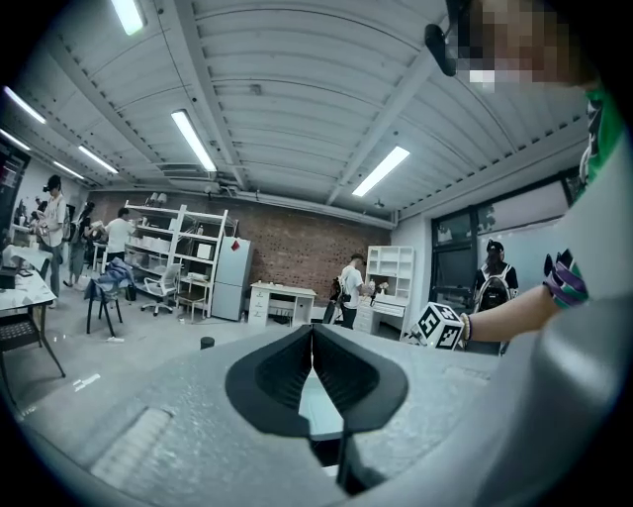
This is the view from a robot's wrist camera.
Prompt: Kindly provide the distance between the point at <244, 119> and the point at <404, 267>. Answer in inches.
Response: 151.0in

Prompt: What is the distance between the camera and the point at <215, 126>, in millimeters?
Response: 1372mm

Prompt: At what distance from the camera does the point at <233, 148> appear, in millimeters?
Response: 2019mm

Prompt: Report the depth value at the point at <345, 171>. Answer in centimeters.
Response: 226.9cm

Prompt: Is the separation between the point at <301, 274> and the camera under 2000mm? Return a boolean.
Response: False

